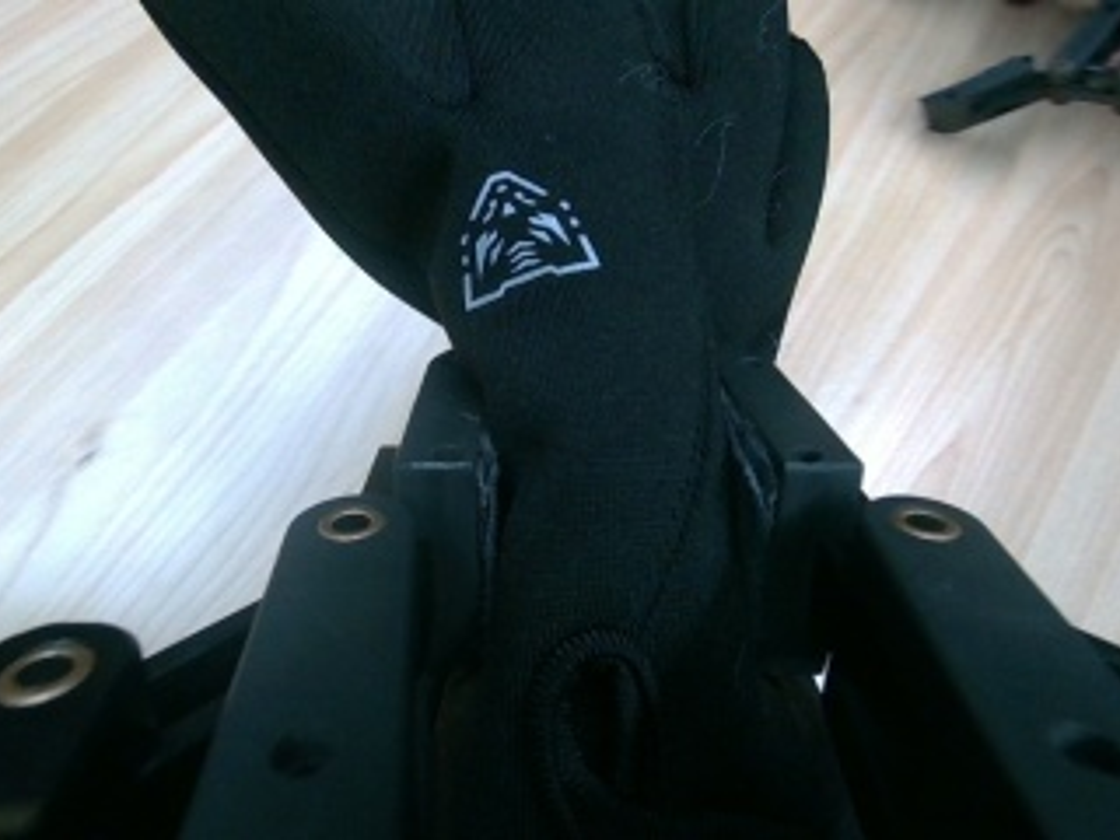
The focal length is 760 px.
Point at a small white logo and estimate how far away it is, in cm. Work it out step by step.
Position in the image: (526, 243)
Edges: (463, 248), (573, 212)
Span in pixels = √((573 − 463)² + (248 − 212)²) = 116 px
Real span ≈ 1.4 cm
Distance from the camera = focal length × real span / span in pixels = 760 × 1.4 / 116 = 9.2 cm
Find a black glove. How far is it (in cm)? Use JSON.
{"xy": [547, 155], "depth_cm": 9.3}
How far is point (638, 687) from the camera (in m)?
0.081
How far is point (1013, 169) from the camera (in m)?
0.321
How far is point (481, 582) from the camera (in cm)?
8.4
